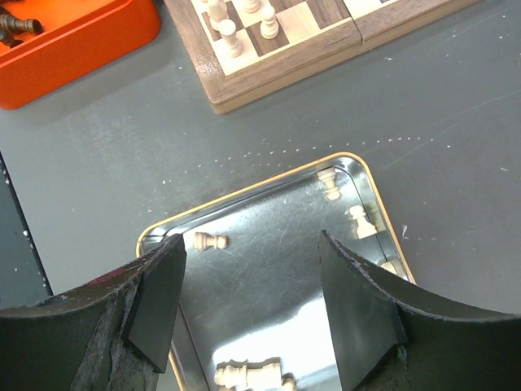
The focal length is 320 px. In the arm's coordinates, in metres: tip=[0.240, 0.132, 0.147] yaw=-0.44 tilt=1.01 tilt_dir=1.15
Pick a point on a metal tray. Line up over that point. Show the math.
Metal tray: pixel (252, 307)
Spot straight below the gripper: (257, 241)
Offset right in the image ≈ -0.004 m
Offset up in the image ≈ -0.056 m
Image right, in the arm's axes = (cos(yaw), sin(yaw)) = (cos(-0.44), sin(-0.44)) = (0.905, -0.426)
Image up, in the arm's axes = (-sin(yaw), cos(yaw)) = (0.426, 0.905)
Move = offset right · image right + offset up · image up = -0.004 · (0.905, -0.426) + (-0.056) · (0.426, 0.905) = (-0.027, -0.049) m
Goal = tip + move = (0.240, 0.132) + (-0.027, -0.049) = (0.213, 0.083) m
Length of the move = √((-0.027)² + (-0.049)²) = 0.056 m
Lined up before moving (within 0.02 m)? 0.056 ≥ 0.02, so no
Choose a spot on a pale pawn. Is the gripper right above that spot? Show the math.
Pale pawn: pixel (269, 24)
Spot straight below the gripper: (257, 241)
Offset right in the image ≈ 0.009 m
Offset up in the image ≈ 0.182 m
Image right, in the arm's axes = (cos(yaw), sin(yaw)) = (cos(-0.44), sin(-0.44)) = (0.905, -0.426)
Image up, in the arm's axes = (-sin(yaw), cos(yaw)) = (0.426, 0.905)
Move = offset right · image right + offset up · image up = 0.009 · (0.905, -0.426) + 0.182 · (0.426, 0.905) = (0.086, 0.161) m
Goal = tip + move = (0.240, 0.132) + (0.086, 0.161) = (0.326, 0.293) m
Length of the move = √(0.086² + 0.161²) = 0.183 m
Lined up (within 0.02 m)? 0.183 ≥ 0.02, so no
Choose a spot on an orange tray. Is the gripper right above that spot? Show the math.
Orange tray: pixel (89, 32)
Spot straight below the gripper: (257, 241)
Offset right in the image ≈ -0.142 m
Offset up in the image ≈ 0.173 m
Image right, in the arm's axes = (cos(yaw), sin(yaw)) = (cos(-0.44), sin(-0.44)) = (0.905, -0.426)
Image up, in the arm's axes = (-sin(yaw), cos(yaw)) = (0.426, 0.905)
Move = offset right · image right + offset up · image up = -0.142 · (0.905, -0.426) + 0.173 · (0.426, 0.905) = (-0.055, 0.217) m
Goal = tip + move = (0.240, 0.132) + (-0.055, 0.217) = (0.185, 0.349) m
Length of the move = √((-0.055)² + 0.217²) = 0.224 m
Lined up (within 0.02 m)? 0.224 ≥ 0.02, so no
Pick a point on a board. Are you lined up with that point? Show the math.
Board: pixel (322, 32)
Spot straight below the gripper: (257, 241)
Offset right in the image ≈ 0.056 m
Offset up in the image ≈ 0.180 m
Image right, in the arm's axes = (cos(yaw), sin(yaw)) = (cos(-0.44), sin(-0.44)) = (0.905, -0.426)
Image up, in the arm's axes = (-sin(yaw), cos(yaw)) = (0.426, 0.905)
Move = offset right · image right + offset up · image up = 0.056 · (0.905, -0.426) + 0.180 · (0.426, 0.905) = (0.127, 0.139) m
Goal = tip + move = (0.240, 0.132) + (0.127, 0.139) = (0.367, 0.271) m
Length of the move = √(0.127² + 0.139²) = 0.188 m
Lined up (within 0.02 m)? 0.188 ≥ 0.02, so no
